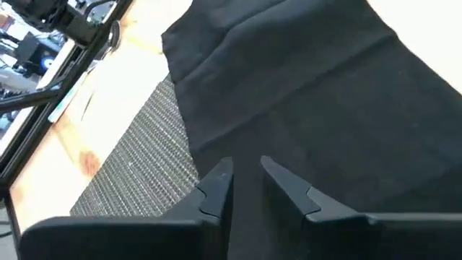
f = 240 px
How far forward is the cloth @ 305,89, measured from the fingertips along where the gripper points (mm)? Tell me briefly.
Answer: 140 mm.
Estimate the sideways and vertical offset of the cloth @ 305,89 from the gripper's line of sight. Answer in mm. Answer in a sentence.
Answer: Go 66 mm right and 10 mm up.
